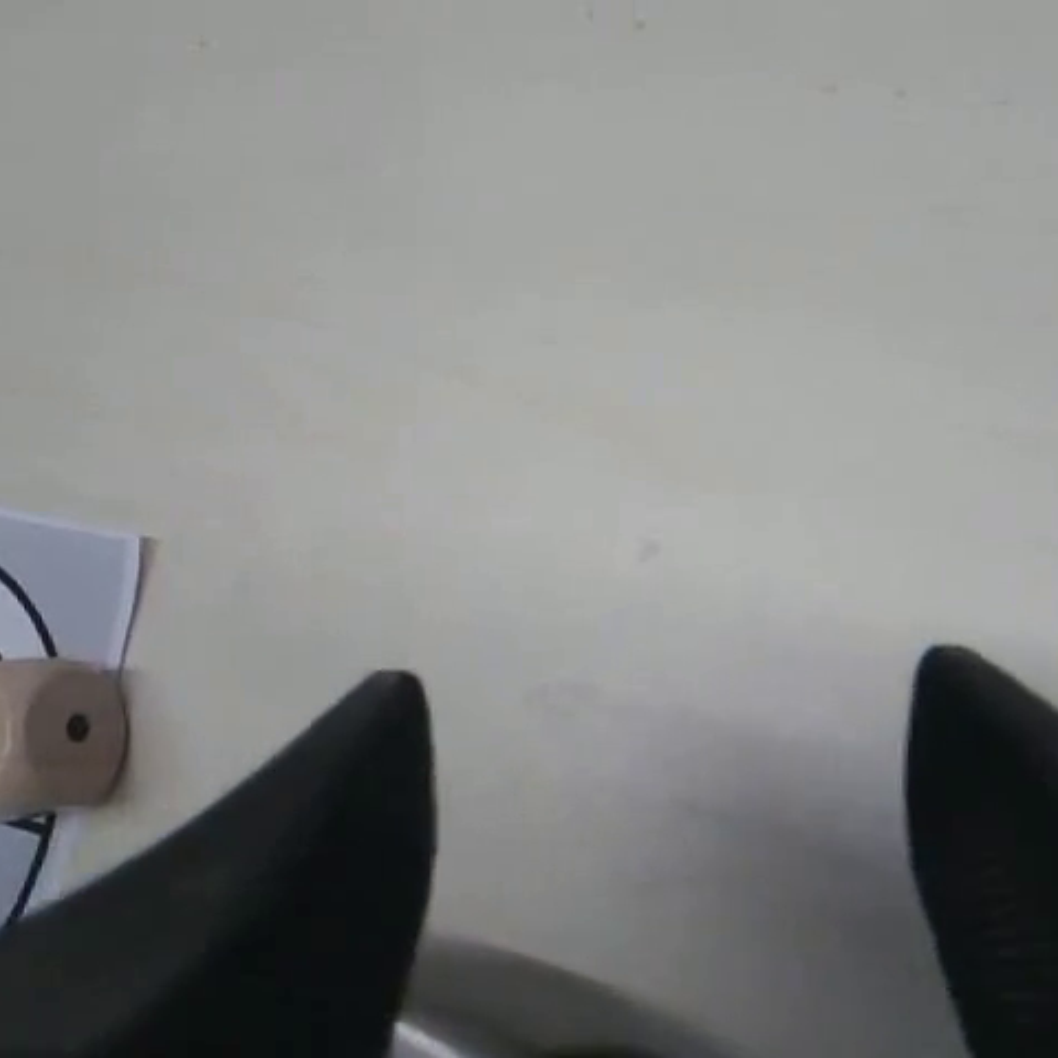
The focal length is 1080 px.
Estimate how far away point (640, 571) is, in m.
0.200
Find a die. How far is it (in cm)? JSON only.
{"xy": [23, 737], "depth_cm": 20.4}
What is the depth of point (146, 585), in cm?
23.6
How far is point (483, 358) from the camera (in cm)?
22.1
